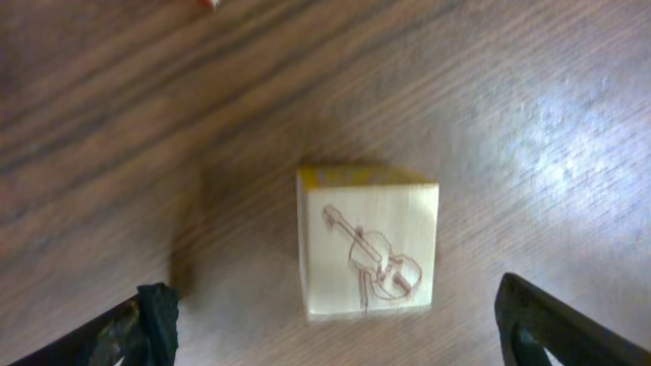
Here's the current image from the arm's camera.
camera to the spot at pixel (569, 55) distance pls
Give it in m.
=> 0.105 m
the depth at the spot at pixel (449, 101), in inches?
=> 4.0 in
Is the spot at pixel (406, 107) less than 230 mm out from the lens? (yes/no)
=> yes
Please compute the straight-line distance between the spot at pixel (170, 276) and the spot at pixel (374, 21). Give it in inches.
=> 3.9 in
